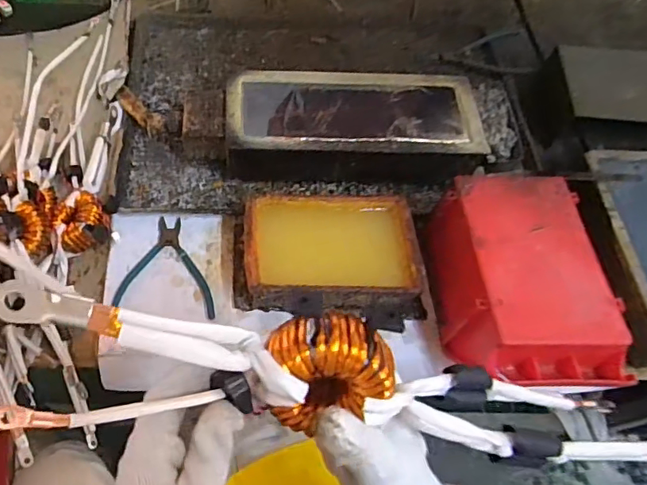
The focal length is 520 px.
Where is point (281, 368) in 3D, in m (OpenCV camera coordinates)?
(-0.026, 0.071, 0.297)

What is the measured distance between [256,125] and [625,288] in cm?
50.6

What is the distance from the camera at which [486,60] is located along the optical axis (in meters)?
0.929

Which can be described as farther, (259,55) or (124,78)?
(259,55)

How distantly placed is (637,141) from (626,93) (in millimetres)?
105

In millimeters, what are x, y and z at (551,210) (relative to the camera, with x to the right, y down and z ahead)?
(253, -38, 644)

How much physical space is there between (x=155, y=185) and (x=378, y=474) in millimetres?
517

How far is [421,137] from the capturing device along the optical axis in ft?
2.331

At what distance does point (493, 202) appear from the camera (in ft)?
2.063

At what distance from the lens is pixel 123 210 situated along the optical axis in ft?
2.137

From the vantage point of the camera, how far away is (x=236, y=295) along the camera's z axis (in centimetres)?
64.0

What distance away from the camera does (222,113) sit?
26.83 inches

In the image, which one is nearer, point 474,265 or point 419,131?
point 474,265

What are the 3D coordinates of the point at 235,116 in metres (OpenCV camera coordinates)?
(-0.120, -0.168, 0.676)

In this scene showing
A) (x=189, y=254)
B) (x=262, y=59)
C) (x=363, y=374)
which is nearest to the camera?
(x=363, y=374)

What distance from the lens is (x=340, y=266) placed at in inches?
26.46

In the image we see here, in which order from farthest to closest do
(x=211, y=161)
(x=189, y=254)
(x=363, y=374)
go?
(x=211, y=161), (x=189, y=254), (x=363, y=374)

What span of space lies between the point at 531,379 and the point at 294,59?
60.2 cm

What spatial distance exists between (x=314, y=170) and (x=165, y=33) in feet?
1.249

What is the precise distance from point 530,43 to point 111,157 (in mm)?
789

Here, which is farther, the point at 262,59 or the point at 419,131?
the point at 262,59

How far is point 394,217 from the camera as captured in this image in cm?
66.3

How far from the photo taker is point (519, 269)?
591mm
